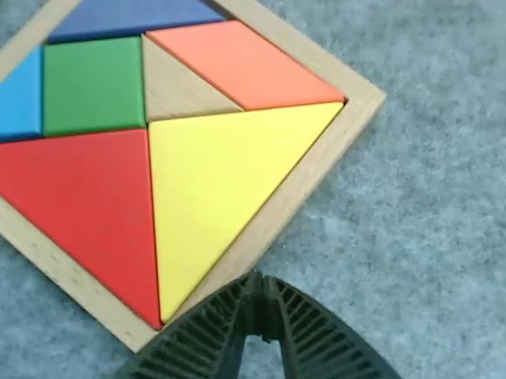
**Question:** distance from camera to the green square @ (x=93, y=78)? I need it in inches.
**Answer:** 5.4 in

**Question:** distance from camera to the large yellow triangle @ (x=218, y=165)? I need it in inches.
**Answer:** 5.2 in

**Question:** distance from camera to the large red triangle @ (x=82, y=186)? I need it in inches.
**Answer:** 5.2 in

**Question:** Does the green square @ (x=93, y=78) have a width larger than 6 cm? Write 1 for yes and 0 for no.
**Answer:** 0

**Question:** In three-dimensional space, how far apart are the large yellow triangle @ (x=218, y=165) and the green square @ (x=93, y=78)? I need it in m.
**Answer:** 0.054 m

